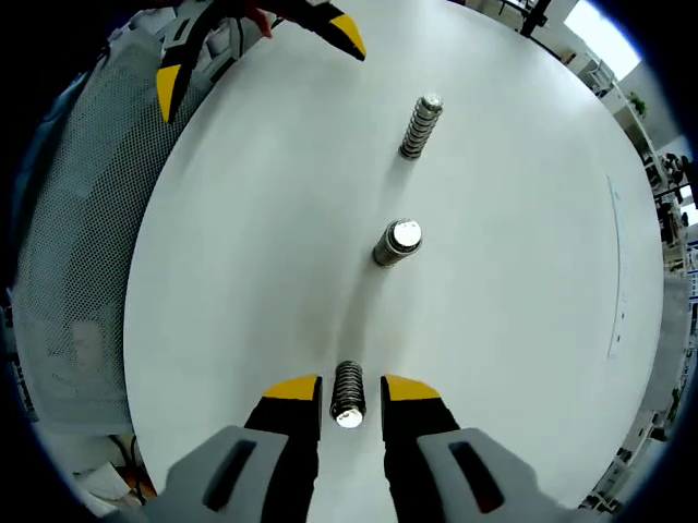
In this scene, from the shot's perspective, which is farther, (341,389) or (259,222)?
(259,222)

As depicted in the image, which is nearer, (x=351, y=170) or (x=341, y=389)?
(x=341, y=389)

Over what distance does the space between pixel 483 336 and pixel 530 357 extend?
6.2cm

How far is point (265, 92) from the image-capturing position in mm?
158

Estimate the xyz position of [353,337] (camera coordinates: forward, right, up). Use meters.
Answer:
(0.141, 0.000, -0.042)

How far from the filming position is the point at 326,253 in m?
0.145

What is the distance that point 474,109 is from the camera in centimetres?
16.1

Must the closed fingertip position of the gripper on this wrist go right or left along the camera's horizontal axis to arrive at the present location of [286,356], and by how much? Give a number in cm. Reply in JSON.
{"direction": "left", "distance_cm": 4.8}

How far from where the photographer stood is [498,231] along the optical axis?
15.0 centimetres

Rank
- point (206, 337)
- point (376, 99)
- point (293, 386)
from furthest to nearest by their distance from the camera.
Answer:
1. point (376, 99)
2. point (206, 337)
3. point (293, 386)

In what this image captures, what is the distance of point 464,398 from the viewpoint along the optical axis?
0.451 feet

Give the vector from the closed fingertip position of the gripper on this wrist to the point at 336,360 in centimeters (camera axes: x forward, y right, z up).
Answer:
(1.3, -1.5, 0.4)

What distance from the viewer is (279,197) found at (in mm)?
148

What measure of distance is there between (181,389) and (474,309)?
23.9 centimetres

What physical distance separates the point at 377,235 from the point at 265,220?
7.6 cm

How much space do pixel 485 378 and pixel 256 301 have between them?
0.574ft

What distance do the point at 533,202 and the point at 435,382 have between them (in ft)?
0.575

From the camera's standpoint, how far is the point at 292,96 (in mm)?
157

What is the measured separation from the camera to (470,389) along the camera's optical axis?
0.453ft

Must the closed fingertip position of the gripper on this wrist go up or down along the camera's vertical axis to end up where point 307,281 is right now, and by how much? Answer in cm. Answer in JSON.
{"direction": "up", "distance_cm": 5.4}

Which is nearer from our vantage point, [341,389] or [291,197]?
[341,389]

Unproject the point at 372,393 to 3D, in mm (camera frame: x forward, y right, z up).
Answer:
(137, 13, -82)

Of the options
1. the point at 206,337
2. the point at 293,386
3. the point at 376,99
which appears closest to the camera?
the point at 293,386

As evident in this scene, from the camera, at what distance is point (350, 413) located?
81mm

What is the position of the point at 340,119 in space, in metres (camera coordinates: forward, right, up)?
(0.155, -0.010, 0.120)

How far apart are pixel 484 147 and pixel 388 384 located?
0.197 m

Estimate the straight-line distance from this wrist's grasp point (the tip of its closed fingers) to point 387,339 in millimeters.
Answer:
29
